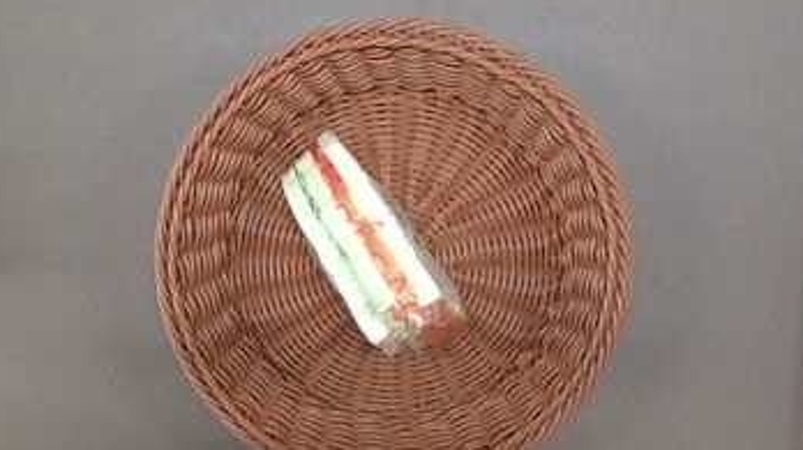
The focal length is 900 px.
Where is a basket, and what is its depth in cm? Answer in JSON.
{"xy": [236, 358], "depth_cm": 58.7}
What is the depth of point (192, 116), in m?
0.585
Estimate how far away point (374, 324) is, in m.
0.481
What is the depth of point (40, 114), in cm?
58.5
